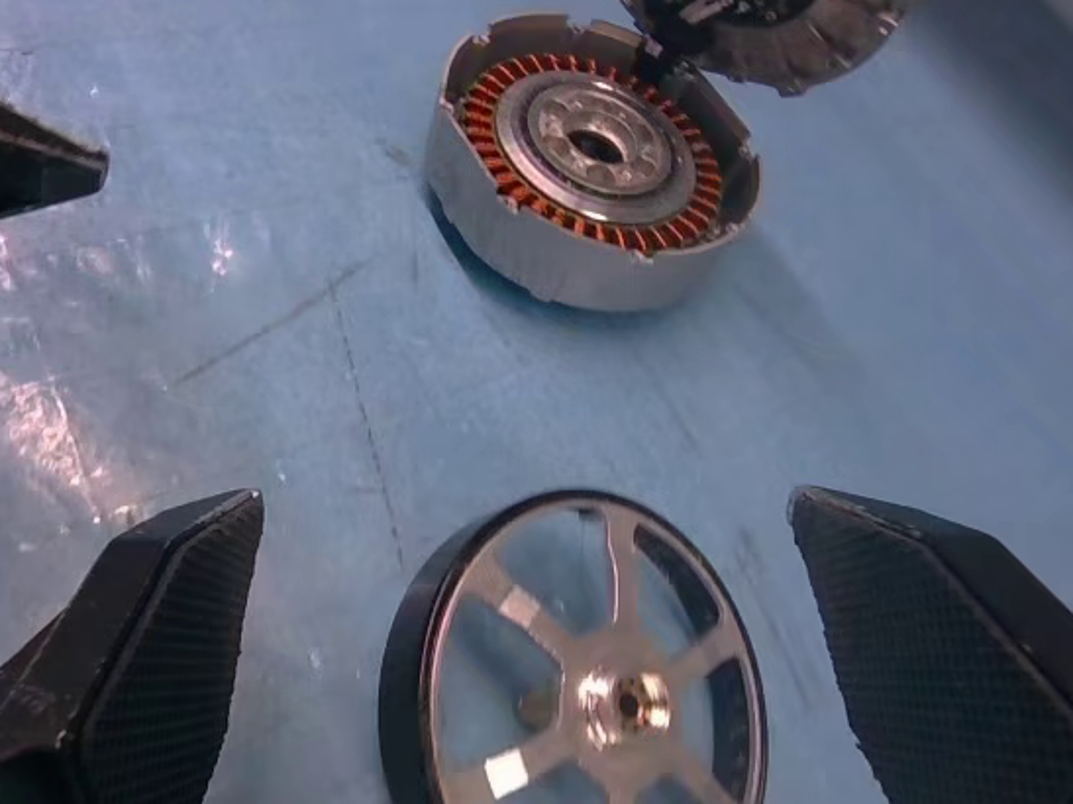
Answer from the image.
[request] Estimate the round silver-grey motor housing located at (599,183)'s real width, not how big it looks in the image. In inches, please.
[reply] The round silver-grey motor housing located at (599,183) is roughly 3.6 in across.
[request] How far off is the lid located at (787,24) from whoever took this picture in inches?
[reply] The lid located at (787,24) appears at a camera distance of 8.3 in.
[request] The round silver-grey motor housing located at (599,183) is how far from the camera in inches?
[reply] The round silver-grey motor housing located at (599,183) lies at roughly 8.4 in from the camera.
